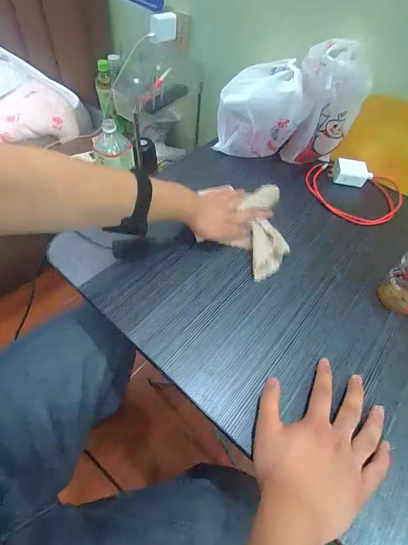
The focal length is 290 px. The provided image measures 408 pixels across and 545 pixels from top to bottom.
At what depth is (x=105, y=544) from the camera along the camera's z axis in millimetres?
346

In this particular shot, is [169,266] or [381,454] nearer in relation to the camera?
[381,454]

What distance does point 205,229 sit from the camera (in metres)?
0.467

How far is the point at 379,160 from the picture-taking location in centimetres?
66.1

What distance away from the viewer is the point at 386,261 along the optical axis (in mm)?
481

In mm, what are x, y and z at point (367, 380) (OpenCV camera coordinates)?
(216, 143, 392)

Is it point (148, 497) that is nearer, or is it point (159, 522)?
point (159, 522)

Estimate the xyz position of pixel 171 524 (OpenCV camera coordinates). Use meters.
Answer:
(-0.043, 0.329, 0.380)

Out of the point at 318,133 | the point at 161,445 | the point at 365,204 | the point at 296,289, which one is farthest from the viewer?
the point at 161,445

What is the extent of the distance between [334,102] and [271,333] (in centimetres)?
42.1

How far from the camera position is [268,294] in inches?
17.55

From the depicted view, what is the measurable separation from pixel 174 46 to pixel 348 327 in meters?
0.769

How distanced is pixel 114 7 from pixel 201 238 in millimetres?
729

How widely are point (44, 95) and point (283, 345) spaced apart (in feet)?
3.482

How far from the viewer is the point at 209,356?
1.274ft

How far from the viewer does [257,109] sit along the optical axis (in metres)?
0.547

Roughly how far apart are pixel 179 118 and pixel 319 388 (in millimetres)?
801

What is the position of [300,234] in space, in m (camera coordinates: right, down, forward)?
(0.173, -0.067, 0.526)

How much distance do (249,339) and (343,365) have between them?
0.130 m

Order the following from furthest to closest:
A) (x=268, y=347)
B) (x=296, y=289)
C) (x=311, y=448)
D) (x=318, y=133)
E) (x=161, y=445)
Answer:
(x=161, y=445) → (x=318, y=133) → (x=296, y=289) → (x=268, y=347) → (x=311, y=448)

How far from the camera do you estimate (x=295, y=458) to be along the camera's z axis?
29.1 cm

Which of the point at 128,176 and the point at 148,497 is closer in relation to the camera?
the point at 128,176

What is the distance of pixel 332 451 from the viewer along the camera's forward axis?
0.309m
